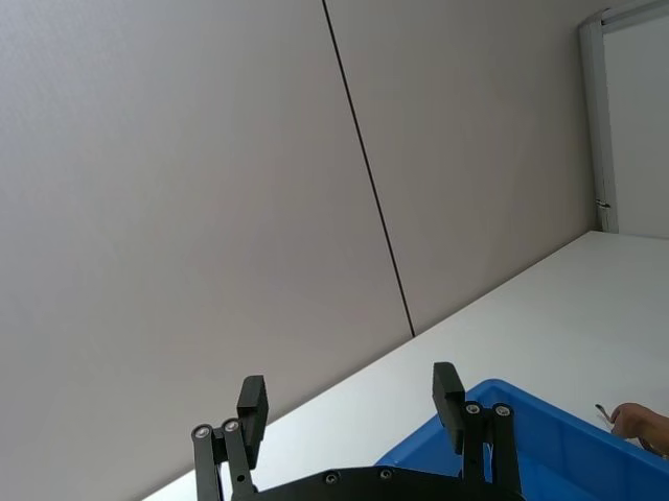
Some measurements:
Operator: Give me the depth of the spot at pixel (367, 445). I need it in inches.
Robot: About 17.6 inches.
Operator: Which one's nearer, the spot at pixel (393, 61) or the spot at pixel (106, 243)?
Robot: Going with the spot at pixel (106, 243).
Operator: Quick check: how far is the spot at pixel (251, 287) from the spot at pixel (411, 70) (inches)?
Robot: Around 13.9 inches.
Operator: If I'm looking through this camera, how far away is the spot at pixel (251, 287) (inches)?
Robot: It's about 19.5 inches away.
